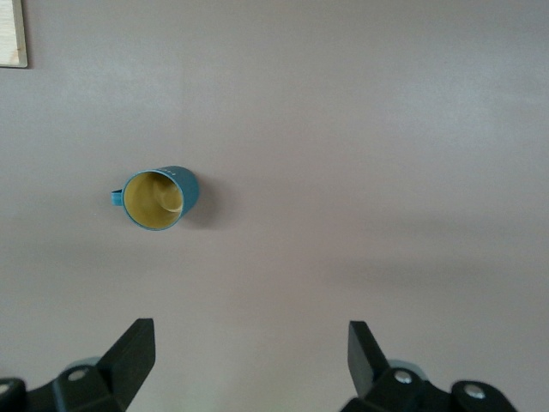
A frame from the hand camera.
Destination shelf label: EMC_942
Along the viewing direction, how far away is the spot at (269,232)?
Looks like 540 millimetres.

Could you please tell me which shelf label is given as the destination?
EMC_942

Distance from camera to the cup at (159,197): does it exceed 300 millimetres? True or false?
True

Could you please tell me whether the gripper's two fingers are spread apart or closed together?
The gripper's two fingers are spread apart.

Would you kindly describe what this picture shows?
A blue mug with a yellow interior sits on a plain pale surface, with two black gripper fingers at the bottom and the corner of a pale wooden object at the top left.

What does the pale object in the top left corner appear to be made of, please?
Light-coloured wood

